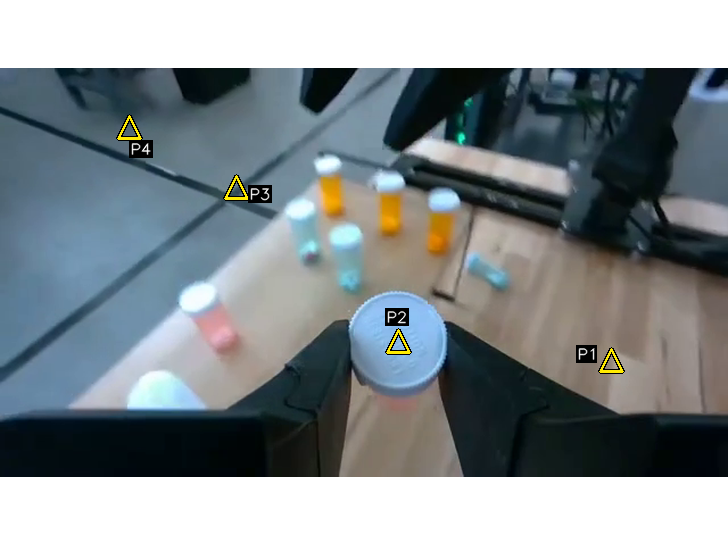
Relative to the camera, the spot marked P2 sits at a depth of 9.5 cm.
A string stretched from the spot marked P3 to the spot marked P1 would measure 215.1 cm.
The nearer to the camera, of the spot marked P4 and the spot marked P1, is the spot marked P1.
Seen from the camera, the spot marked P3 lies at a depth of 219.6 cm.
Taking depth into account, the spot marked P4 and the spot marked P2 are 344.8 cm apart.
